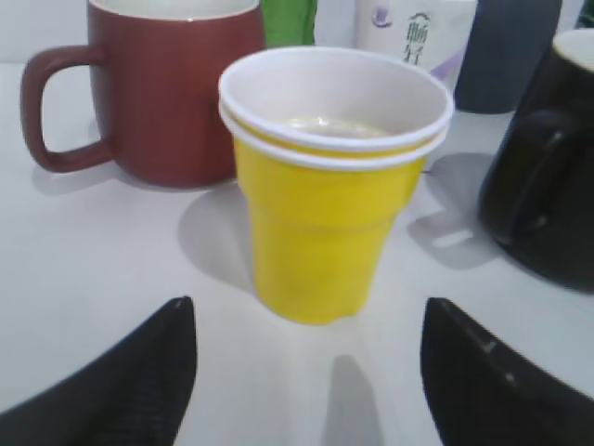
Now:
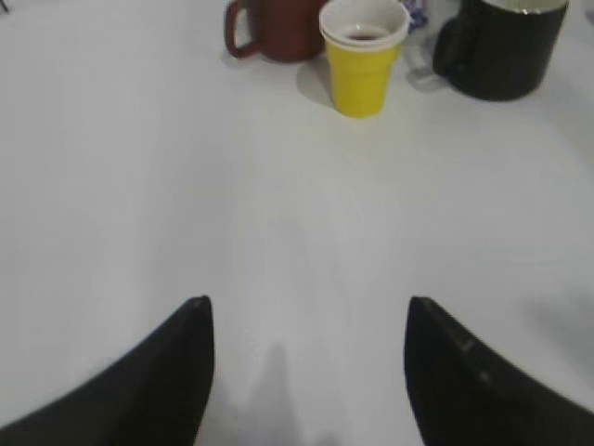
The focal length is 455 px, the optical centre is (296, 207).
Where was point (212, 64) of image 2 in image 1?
[10, 179]
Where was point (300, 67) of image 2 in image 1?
[196, 199]
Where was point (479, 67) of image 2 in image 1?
[586, 227]
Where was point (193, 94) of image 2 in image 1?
out of view
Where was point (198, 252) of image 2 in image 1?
out of view
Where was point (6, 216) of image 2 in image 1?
out of view
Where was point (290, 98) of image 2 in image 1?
[155, 263]
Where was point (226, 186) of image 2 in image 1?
out of view
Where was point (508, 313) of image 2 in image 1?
out of view
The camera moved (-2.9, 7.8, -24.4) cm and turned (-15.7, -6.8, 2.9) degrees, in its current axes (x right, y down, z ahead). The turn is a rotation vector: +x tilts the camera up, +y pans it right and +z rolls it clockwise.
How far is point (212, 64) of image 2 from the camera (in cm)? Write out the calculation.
Same point in image 1: (10, 179)
Lens distortion: small
Without the rotation = (10, 179) rotated by (15.7, 6.8, -2.9) degrees = (65, 68)
Disparity in x = 65 − 212 = -147 px
Pixels from centre = 65 − 296 = -231 px
Depth = (focal length × move right − pixels from centre × move ahead) ÷ disparity = (455 × (-2.9) − (-231) × (-24.4)) ÷ (-147) = (-1319.5 − 5636.4) ÷ (-147) = -6955.9 ÷ (-147) = 47.3 cm
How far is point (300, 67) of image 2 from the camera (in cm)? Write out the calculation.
Same point in image 1: (196, 199)
Lens distortion: small
Without the rotation = (196, 199) rotated by (15.7, 6.8, -2.9) degrees = (245, 76)
Disparity in x = 245 − 300 = -55 px
Pixels from centre = 245 − 296 = -51 px
Depth = (focal length × move right − pixels from centre × move ahead) ÷ disparity = (455 × (-2.9) − (-51) × (-24.4)) ÷ (-55) = (-1319.5 − 1244.4) ÷ (-55) = -2563.9 ÷ (-55) = 46.6 cm
